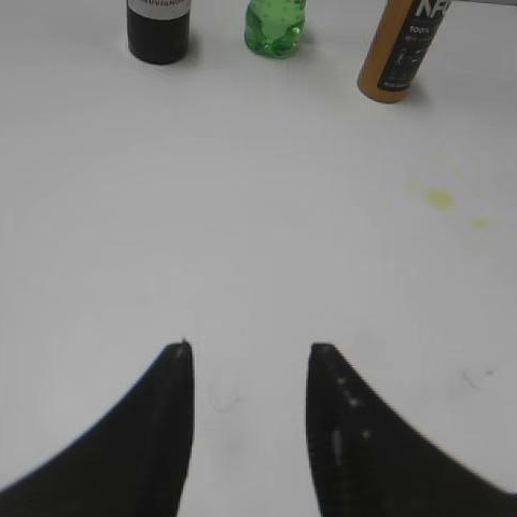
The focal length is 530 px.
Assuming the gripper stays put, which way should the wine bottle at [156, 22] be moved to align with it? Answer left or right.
right

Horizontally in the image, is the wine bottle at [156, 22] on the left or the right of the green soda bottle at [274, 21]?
left

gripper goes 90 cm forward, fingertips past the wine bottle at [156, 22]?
yes

